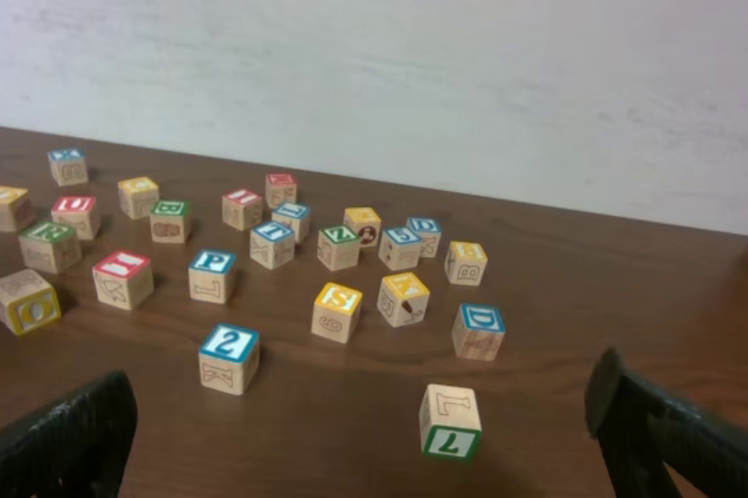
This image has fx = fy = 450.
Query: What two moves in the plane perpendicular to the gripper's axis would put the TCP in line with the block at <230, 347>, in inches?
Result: Left by 3.2 inches and down by 4.1 inches
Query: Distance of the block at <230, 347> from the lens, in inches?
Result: 11.2 inches
